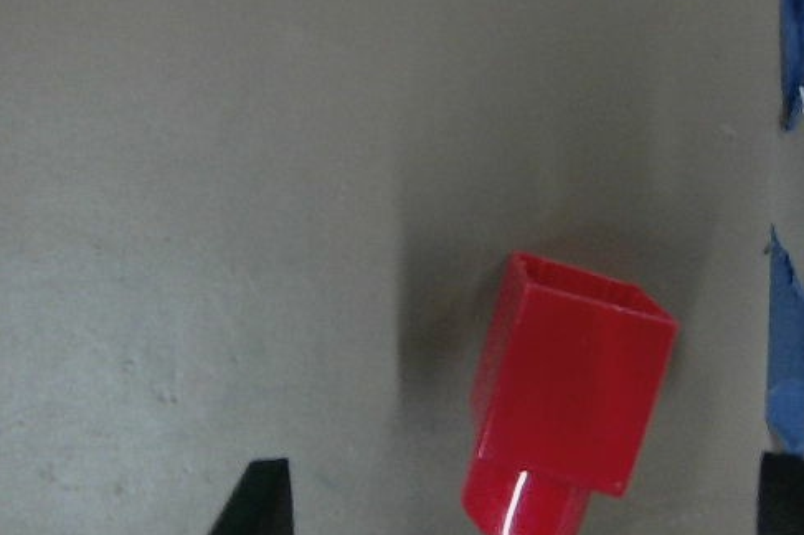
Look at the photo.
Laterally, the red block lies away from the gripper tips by 1.0 cm right.
